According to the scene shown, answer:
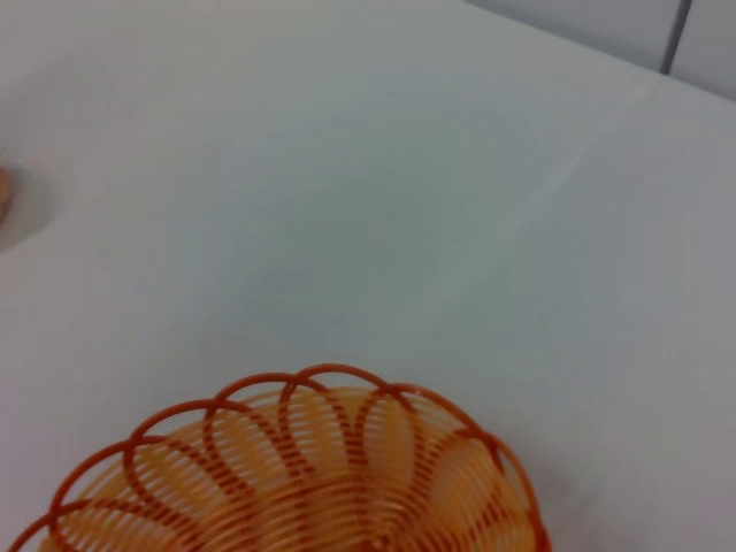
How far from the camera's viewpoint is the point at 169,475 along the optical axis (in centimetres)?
26.2

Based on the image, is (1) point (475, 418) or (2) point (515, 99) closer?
(1) point (475, 418)

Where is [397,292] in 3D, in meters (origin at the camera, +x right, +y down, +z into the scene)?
(0.010, 0.007, 0.335)

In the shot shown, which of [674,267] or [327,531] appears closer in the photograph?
[327,531]

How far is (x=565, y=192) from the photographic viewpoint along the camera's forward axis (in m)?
0.360

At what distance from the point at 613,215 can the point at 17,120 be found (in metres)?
0.356

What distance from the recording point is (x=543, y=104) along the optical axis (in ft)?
1.307

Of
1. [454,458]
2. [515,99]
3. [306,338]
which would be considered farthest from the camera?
[515,99]

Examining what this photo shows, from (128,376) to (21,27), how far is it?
0.308 m

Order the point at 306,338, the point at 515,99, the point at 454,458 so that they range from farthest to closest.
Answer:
the point at 515,99 → the point at 306,338 → the point at 454,458

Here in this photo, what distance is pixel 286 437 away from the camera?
270mm

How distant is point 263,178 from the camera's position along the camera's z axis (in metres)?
0.386

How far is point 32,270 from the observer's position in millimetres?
364

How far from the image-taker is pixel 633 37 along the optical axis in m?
0.413

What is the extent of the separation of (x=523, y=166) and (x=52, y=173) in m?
0.267

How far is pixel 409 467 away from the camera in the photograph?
268 millimetres

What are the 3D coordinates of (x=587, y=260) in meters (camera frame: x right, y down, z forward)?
(0.101, -0.008, 0.335)

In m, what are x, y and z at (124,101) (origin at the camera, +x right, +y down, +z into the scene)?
(-0.155, -0.109, 0.433)

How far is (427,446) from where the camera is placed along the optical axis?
0.265 meters

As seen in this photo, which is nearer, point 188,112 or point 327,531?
point 327,531

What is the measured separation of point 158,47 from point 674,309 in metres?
0.354

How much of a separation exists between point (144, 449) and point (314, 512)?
2.70 inches

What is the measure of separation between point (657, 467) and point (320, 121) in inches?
10.04
